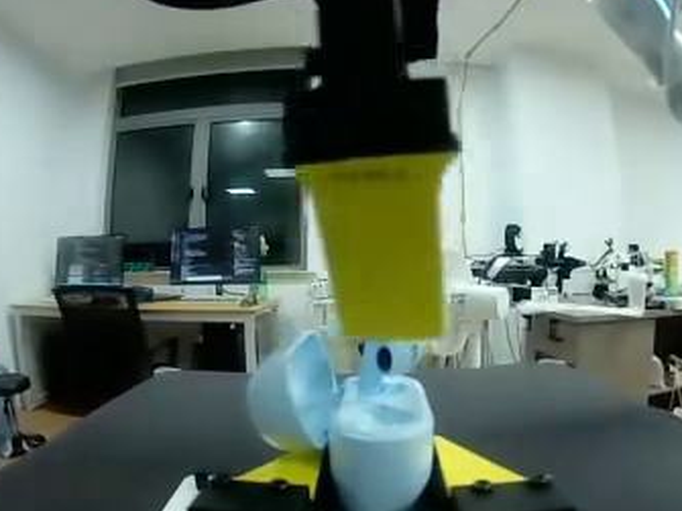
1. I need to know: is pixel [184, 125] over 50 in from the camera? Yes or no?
Yes.
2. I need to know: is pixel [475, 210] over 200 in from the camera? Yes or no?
No.
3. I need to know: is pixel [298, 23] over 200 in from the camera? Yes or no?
No.
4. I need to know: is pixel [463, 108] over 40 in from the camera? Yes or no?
Yes.
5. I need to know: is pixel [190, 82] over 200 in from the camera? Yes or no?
No.
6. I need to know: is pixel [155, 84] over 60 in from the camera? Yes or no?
Yes.
